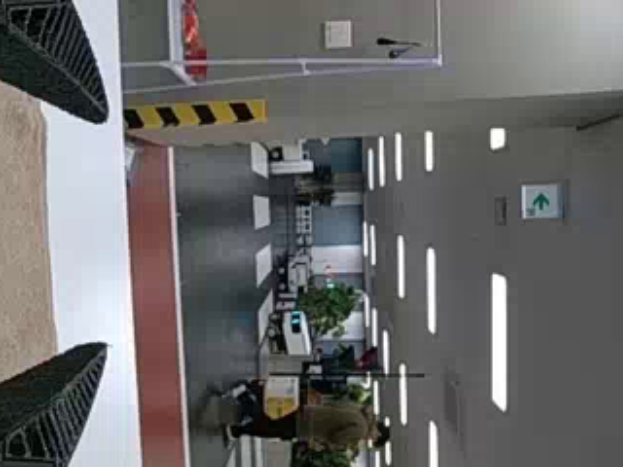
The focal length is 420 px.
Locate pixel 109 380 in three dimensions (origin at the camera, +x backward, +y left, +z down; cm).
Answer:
(-47.5, 23.7, 17.3)

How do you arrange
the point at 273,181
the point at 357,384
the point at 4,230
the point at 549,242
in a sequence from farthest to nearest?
the point at 357,384 → the point at 273,181 → the point at 549,242 → the point at 4,230

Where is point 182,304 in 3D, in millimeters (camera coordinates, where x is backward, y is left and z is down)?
(-3165, 996, 545)

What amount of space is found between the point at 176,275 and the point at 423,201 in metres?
4.784

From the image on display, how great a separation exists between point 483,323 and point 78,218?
15.174ft

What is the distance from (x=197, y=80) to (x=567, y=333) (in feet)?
9.412

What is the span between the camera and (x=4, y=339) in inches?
11.94

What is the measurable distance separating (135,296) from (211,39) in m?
1.441

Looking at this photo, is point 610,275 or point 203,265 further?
point 203,265

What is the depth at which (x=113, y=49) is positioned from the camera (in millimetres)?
503

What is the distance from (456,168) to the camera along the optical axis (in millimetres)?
5234

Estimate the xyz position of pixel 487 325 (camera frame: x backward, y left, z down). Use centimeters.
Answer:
(-440.9, -176.7, 93.5)

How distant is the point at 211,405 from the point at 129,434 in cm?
364.5

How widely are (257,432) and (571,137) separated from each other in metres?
4.567

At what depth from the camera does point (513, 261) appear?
3.774 metres

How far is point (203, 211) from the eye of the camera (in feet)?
12.548

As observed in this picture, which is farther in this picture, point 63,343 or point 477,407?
point 477,407

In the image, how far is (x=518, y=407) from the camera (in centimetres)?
373.6

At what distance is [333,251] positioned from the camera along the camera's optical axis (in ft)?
34.121

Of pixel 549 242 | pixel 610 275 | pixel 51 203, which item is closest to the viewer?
pixel 51 203

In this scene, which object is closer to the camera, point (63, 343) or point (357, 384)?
point (63, 343)

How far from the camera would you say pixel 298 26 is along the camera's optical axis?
1.996 metres

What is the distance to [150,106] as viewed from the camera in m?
2.026
